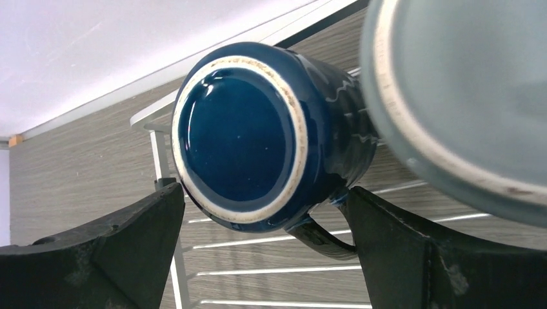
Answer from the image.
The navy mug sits 6 cm from the gripper's fingertips.
